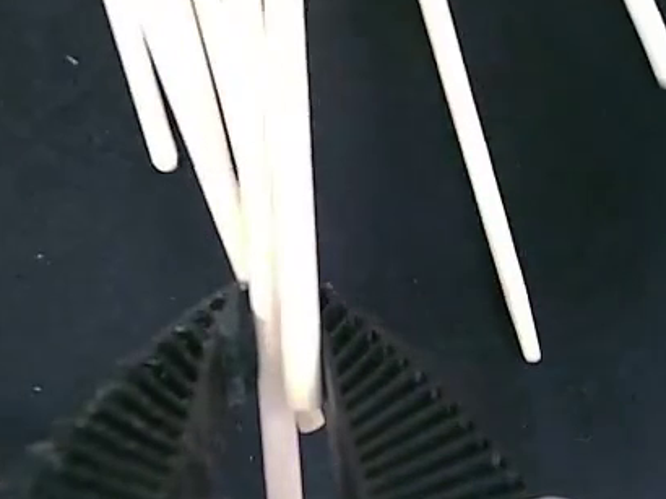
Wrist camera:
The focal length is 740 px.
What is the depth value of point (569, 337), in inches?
8.3
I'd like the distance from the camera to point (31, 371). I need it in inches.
7.1
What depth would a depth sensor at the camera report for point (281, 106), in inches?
4.8
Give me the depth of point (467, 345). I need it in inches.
8.1
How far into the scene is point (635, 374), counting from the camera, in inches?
8.7
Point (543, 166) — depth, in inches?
7.3
